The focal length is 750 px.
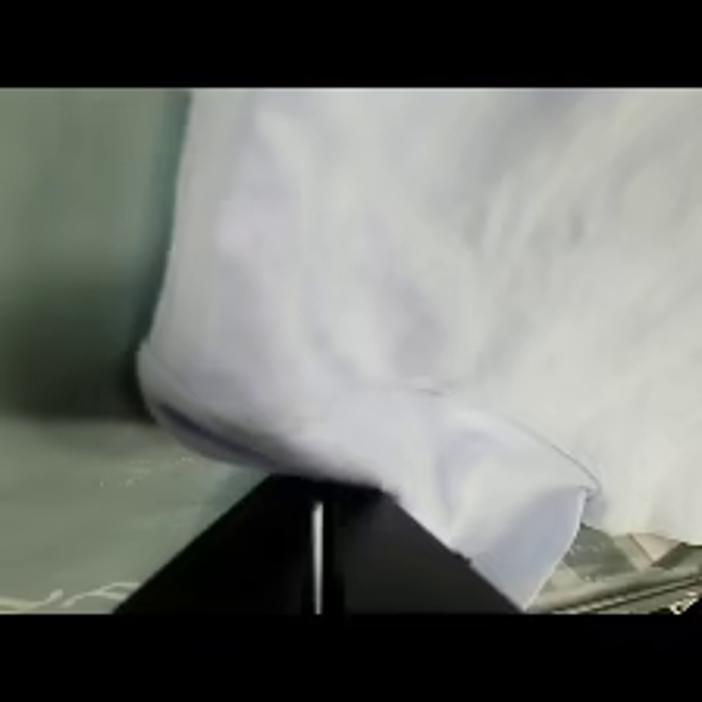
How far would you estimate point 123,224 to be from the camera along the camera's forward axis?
0.108 meters

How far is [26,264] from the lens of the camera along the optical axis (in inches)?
4.13

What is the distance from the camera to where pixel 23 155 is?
94 millimetres

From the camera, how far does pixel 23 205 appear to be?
0.324 ft

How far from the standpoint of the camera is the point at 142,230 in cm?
11.0

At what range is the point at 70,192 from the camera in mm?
101

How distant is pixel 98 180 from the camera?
102mm

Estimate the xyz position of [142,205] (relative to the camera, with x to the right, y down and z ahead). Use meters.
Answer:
(-0.026, -0.023, 0.108)

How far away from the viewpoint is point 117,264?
112mm

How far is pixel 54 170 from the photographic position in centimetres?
9.8
